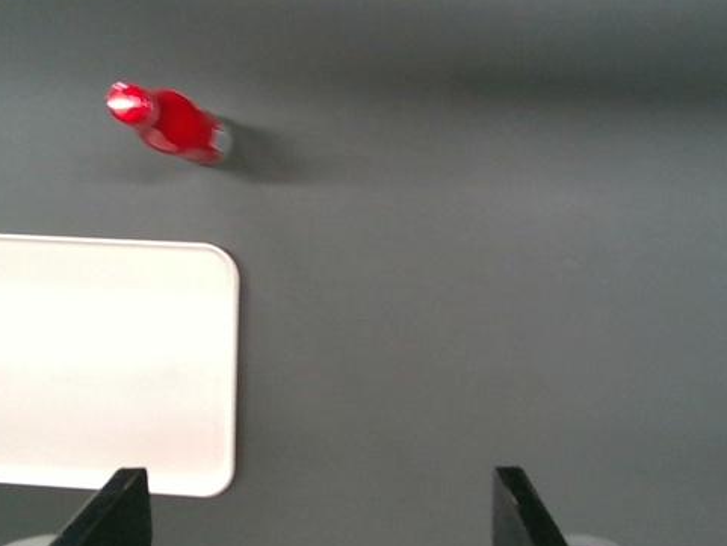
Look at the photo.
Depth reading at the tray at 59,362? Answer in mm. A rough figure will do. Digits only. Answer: 599
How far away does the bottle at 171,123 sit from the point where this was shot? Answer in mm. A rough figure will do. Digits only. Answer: 457
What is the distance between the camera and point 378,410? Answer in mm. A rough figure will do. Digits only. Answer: 599
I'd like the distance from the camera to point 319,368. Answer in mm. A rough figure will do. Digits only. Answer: 598
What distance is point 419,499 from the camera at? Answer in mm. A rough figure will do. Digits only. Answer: 602
